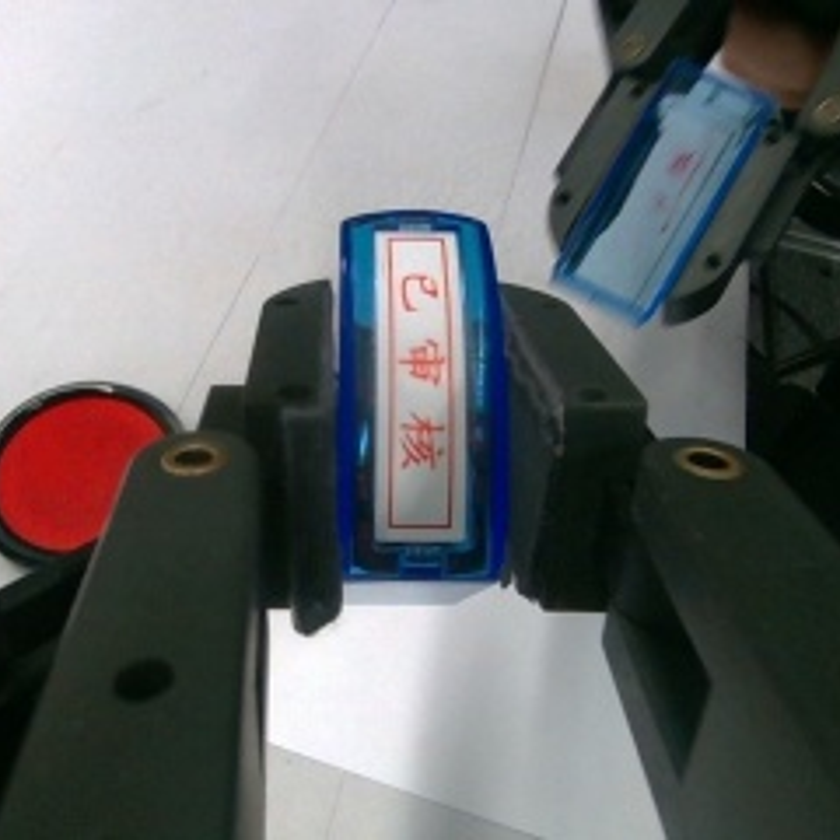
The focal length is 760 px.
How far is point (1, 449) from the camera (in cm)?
24.3
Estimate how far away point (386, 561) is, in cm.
10.0
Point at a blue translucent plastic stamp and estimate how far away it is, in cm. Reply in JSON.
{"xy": [421, 390], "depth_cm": 10.1}
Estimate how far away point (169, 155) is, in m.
0.34
